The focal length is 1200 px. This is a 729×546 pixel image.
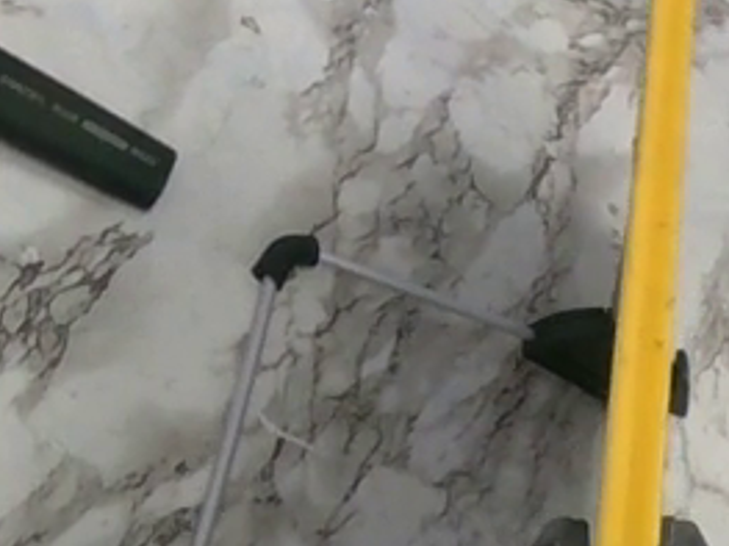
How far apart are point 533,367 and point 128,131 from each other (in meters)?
0.163

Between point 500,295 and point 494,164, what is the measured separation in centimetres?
6.1

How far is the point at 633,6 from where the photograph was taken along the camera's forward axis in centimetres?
60.0

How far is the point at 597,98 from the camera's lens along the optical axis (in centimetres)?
55.0

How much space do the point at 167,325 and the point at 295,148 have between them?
0.298ft

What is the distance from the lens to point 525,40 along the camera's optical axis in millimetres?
546

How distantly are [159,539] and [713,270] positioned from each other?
288mm

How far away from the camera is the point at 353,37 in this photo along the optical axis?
492 mm

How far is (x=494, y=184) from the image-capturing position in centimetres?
49.3

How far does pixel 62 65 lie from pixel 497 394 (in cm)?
17.8

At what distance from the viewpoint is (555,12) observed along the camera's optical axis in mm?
567

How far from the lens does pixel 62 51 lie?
1.396ft

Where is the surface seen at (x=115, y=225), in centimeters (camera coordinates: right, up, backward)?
(-7.3, 1.3, -40.3)

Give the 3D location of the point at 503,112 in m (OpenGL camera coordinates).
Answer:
(0.059, 0.067, -0.514)

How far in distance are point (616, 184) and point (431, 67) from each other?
9.6 cm

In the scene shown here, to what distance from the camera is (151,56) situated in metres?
0.442

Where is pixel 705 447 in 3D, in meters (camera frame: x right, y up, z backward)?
(0.140, -0.072, -0.482)

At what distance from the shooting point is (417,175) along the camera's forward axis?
473 millimetres
